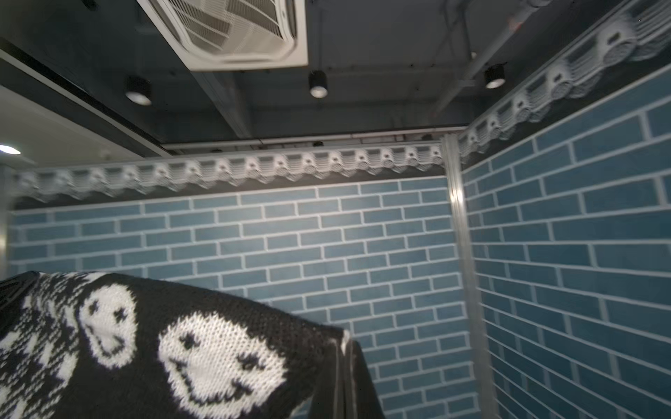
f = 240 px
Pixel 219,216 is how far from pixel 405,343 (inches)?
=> Around 24.9 in.
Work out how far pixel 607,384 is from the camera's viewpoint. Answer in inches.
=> Around 15.8 in.
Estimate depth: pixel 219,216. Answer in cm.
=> Around 68.9 cm.
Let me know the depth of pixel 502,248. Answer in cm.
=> Around 59.8 cm.
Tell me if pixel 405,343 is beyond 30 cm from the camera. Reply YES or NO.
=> YES.
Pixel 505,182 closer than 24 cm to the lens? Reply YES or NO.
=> NO.
